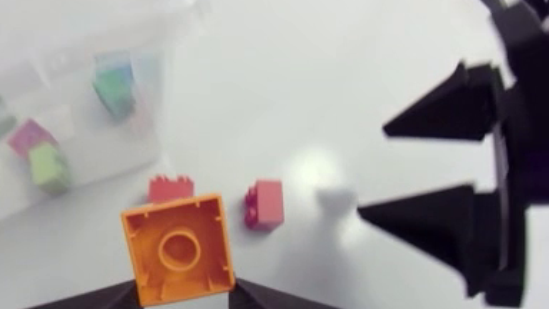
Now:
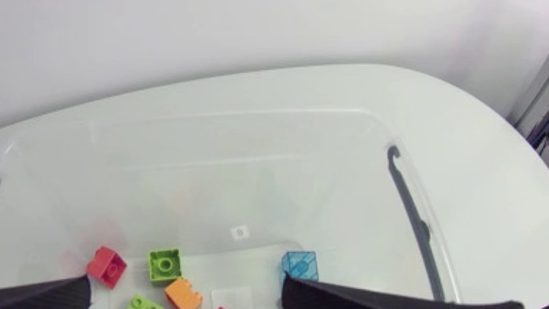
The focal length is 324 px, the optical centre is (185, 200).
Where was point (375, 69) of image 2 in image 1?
out of view
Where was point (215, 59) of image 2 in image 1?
out of view
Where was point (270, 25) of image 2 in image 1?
out of view
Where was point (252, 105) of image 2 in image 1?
out of view
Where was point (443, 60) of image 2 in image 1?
out of view
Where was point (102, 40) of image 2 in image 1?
out of view
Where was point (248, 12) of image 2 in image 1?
out of view
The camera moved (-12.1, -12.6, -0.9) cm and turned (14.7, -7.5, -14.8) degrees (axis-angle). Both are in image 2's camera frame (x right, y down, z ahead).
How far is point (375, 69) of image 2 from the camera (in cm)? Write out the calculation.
Same point in image 1: out of view, so can't triangulate
Depth by eye ≈ 51.2 cm
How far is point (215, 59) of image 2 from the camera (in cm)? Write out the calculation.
Same point in image 1: out of view, so can't triangulate
Depth by eye ≈ 48.1 cm
